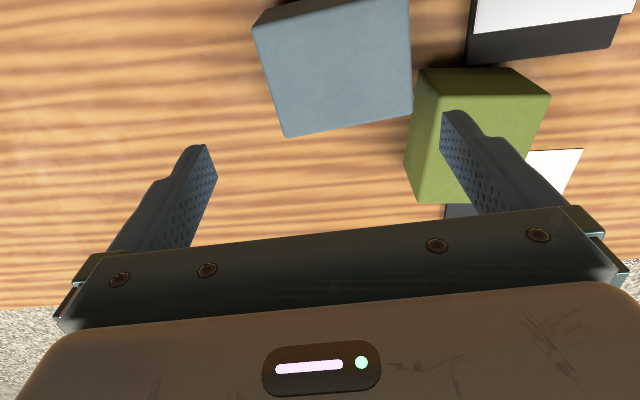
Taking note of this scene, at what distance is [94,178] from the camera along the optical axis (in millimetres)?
399

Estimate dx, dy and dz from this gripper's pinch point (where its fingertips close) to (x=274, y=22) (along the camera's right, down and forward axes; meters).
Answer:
(-0.033, -0.096, 0.068)

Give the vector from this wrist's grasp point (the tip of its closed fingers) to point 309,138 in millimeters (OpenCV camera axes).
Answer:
(-13, -42, 205)

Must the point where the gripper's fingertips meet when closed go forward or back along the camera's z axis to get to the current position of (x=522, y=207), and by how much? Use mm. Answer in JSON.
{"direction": "back", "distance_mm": 66}

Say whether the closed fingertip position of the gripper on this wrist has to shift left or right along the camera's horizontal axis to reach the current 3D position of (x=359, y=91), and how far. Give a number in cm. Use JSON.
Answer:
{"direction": "right", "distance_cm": 2.9}

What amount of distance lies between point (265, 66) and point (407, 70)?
106 millimetres

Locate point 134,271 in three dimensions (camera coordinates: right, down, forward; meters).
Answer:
(-0.043, 0.017, 0.077)

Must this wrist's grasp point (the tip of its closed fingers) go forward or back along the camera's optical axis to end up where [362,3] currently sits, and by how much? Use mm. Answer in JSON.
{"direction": "forward", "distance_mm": 60}

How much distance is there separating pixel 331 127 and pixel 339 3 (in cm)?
8.9

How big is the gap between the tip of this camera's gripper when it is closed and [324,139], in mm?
209

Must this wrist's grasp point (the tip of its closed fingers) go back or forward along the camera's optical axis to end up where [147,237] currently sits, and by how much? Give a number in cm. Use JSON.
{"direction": "back", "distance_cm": 5.4}

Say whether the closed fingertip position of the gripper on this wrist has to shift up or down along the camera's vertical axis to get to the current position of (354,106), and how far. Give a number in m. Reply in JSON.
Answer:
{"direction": "up", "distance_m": 0.049}

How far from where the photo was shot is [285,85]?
25.5cm

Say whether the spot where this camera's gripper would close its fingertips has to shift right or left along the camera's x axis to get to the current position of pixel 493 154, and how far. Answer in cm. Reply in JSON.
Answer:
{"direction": "right", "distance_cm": 5.9}

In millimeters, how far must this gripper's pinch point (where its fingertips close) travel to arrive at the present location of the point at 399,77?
126

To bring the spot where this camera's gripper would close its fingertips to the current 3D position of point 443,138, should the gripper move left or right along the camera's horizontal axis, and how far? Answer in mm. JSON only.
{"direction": "right", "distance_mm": 55}

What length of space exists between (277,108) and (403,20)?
111 mm

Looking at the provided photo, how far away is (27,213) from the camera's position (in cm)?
43.3

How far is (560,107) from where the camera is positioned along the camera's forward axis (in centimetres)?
34.5

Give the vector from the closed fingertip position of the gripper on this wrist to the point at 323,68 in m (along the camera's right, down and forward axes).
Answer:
(0.001, -0.072, 0.086)
